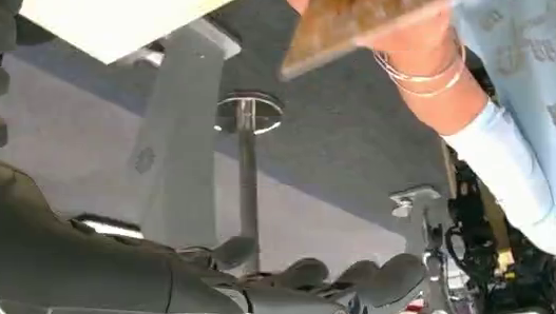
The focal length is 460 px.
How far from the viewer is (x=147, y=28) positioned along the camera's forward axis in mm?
582

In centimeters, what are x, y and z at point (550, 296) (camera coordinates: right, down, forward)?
(101.7, 52.4, 162.0)

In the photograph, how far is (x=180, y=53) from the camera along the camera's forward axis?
1.673m

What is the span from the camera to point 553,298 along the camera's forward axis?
1.611 m

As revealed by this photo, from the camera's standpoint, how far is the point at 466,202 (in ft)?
6.406

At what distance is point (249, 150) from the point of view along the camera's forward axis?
6.954 feet

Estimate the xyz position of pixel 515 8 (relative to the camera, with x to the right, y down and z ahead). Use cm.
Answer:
(34.6, -21.6, 63.5)

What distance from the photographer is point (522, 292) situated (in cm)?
167.5

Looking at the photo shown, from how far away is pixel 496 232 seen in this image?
1818 millimetres

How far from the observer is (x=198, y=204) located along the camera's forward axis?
1438 millimetres

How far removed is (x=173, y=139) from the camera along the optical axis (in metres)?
1.453
